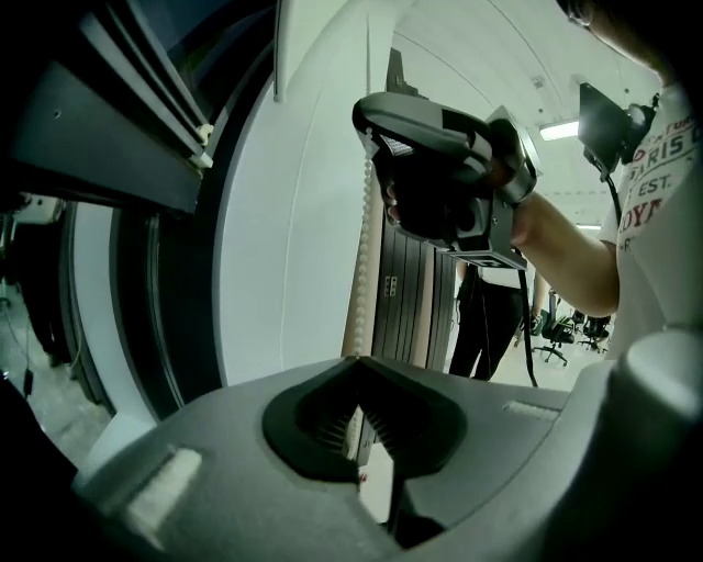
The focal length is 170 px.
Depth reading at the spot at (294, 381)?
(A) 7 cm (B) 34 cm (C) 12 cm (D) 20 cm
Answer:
(A) 7 cm
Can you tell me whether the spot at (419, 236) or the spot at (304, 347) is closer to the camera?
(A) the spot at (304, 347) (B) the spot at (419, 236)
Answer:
(B) the spot at (419, 236)
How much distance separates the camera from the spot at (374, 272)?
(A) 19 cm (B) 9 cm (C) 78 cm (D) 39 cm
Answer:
(D) 39 cm
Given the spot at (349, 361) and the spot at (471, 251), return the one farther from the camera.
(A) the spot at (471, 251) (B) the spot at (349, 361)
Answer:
(A) the spot at (471, 251)
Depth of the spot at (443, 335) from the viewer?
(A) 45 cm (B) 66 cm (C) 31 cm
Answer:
(B) 66 cm
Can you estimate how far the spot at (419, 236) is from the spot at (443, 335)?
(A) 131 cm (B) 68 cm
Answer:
(B) 68 cm
